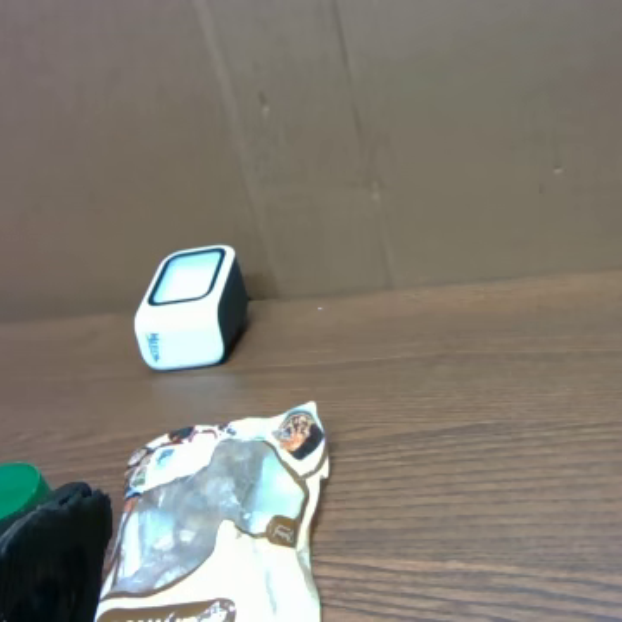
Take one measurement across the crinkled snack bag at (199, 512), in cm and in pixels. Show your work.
Actual size ≈ 12.5 cm
Edge pixels: (123, 512), (313, 512)
Apparent size = 313 - 123 = 190 px
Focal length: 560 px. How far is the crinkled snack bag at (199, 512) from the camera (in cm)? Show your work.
Depth = focal length * actual size / apparent size = 560 * 12.5 / 190 = 36.8 cm
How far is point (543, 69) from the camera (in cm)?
52.7
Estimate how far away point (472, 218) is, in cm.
60.9
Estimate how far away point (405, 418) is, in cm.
42.9
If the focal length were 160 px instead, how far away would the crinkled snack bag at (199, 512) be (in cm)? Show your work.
Depth = focal length * actual size / apparent size = 160 * 12.5 / 190 = 10.5 cm
